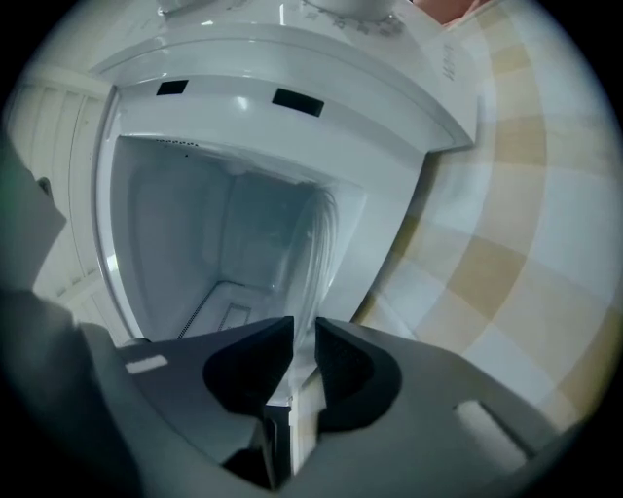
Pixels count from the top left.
What's the depth of point (403,262) in this frame?
[A] 2.0 cm [B] 9.8 cm [C] 4.5 cm
B
How much is the distance from point (414,331) to point (403,262)?
[A] 8.4 cm [B] 4.8 cm
B
Which is further off, point (441,246) or point (384,288)?
[A] point (384,288) [B] point (441,246)
A
Say the depth of point (393,258).
[A] 16.3 cm [B] 7.0 cm [C] 10.7 cm [D] 25.0 cm
C
Taking 13 cm as the threshold, is point (425,308) beyond it from the camera?
[A] No [B] Yes
A
What's the range from the camera to point (230,313)?
[A] 243.8 cm [B] 61.2 cm [C] 122.2 cm [D] 30.7 cm
D
What is the depth value of point (414,331)?
[A] 7.4 cm [B] 4.9 cm
A
Let me check the distance from point (441,246) to point (384,288).
[A] 3.1 cm [B] 5.3 cm [C] 9.1 cm
B
